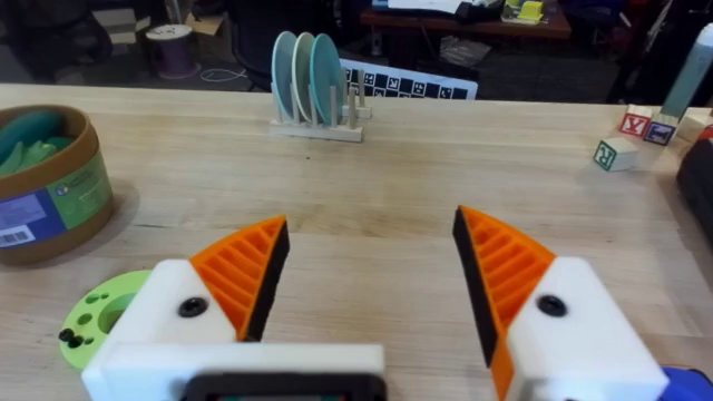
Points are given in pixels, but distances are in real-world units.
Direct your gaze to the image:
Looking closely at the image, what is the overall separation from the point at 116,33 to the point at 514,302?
339.5cm

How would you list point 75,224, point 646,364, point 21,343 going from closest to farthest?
point 646,364
point 21,343
point 75,224

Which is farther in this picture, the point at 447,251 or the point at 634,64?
the point at 634,64

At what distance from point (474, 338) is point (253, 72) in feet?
5.574

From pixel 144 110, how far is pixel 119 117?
0.034 m

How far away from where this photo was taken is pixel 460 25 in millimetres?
1301

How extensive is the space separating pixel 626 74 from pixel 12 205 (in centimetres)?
275.7

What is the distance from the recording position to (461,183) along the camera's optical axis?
0.471 m

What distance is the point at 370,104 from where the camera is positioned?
24.61 inches

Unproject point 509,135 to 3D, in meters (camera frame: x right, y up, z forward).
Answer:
(0.201, 0.080, 0.553)

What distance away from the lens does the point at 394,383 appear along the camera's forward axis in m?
0.290

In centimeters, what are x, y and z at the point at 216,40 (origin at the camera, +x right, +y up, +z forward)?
(-104.8, 111.7, 295.3)

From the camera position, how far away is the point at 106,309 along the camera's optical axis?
1.040ft

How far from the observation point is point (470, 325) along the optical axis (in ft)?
1.073

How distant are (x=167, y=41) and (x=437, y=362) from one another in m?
3.009

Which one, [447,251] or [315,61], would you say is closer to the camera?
[447,251]

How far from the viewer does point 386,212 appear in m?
0.432

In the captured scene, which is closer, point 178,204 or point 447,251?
point 447,251

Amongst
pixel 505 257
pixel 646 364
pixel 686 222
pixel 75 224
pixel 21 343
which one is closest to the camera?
pixel 646 364

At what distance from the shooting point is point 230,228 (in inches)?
16.20

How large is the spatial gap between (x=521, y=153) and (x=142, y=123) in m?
0.521

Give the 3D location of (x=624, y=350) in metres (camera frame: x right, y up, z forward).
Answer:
(0.065, -0.038, 0.100)

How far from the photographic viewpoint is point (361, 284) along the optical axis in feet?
1.176
